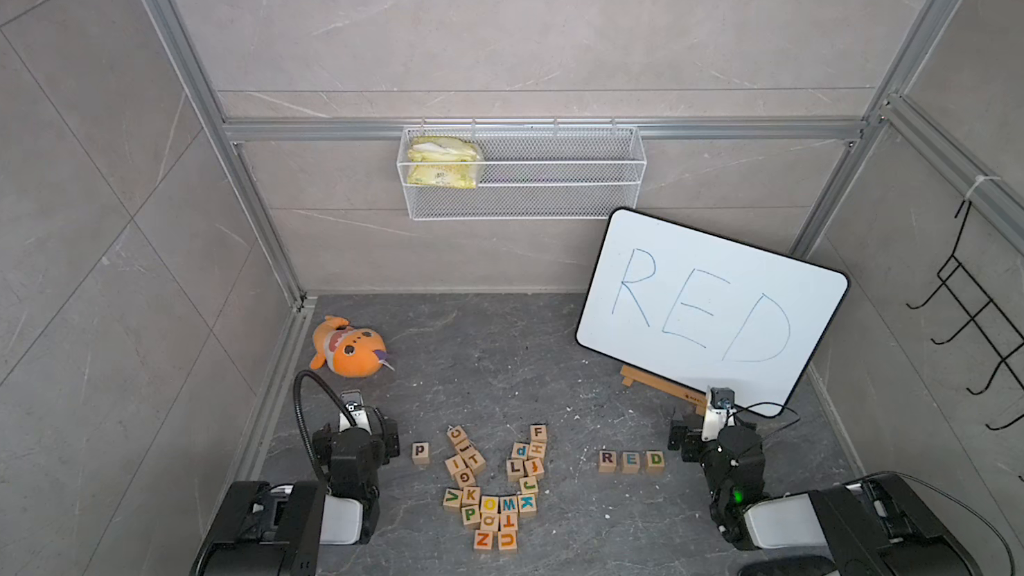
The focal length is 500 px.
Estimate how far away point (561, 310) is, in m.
1.202
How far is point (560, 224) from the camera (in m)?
1.119
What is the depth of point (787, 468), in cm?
95.8
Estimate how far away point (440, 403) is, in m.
1.039
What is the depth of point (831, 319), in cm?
86.2
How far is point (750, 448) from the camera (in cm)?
67.6
